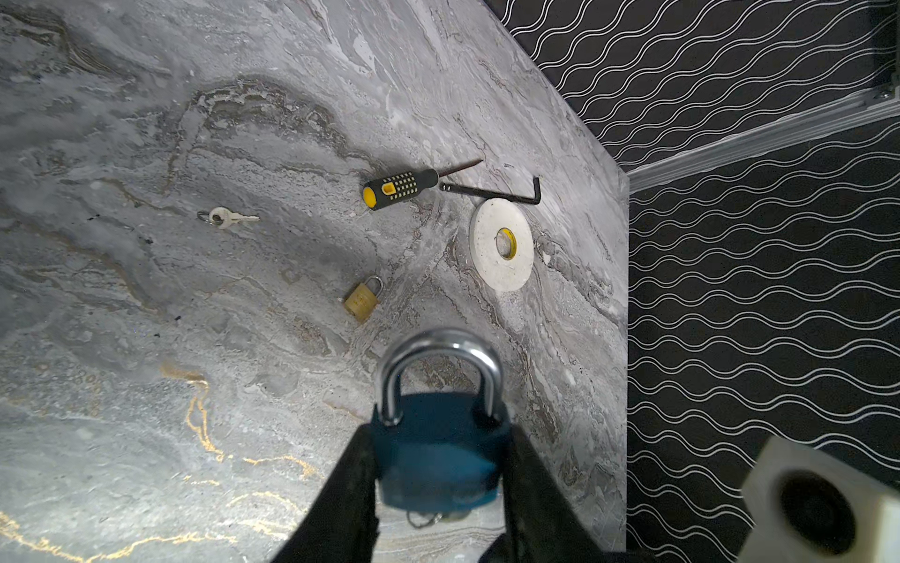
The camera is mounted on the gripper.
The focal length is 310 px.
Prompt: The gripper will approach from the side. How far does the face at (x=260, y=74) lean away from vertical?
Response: 90 deg

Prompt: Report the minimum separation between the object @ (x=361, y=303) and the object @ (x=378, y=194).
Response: 5.9 centimeters

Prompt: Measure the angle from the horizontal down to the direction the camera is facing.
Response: 50 deg

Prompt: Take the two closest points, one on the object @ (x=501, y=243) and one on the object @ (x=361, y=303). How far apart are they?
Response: 13.6 centimeters

